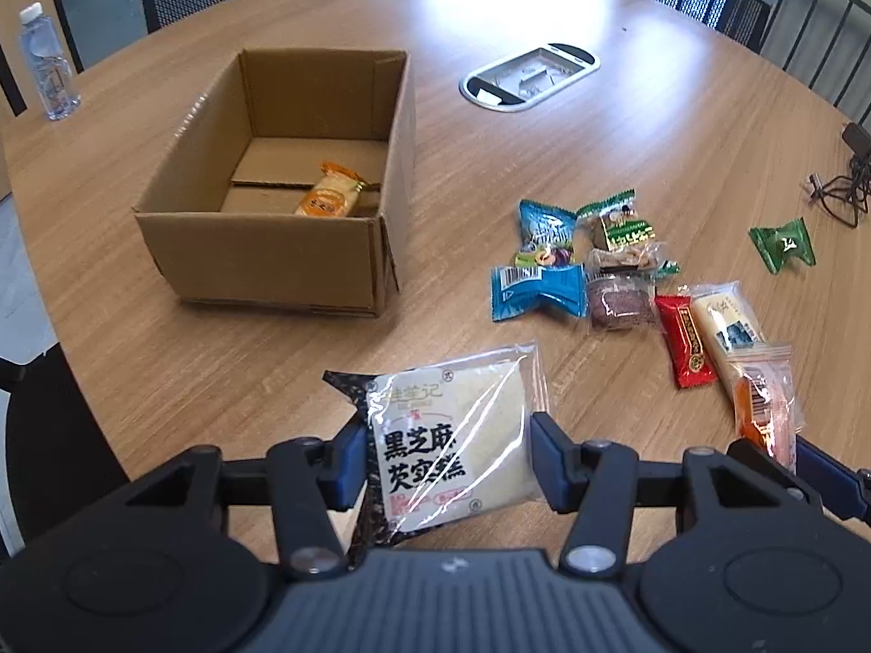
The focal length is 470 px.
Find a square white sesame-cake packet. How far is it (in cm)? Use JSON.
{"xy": [459, 431], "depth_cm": 14.3}
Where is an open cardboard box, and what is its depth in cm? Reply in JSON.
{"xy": [281, 247], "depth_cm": 24.8}
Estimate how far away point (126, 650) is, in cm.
3.4
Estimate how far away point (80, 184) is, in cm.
37.2
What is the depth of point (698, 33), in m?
0.724
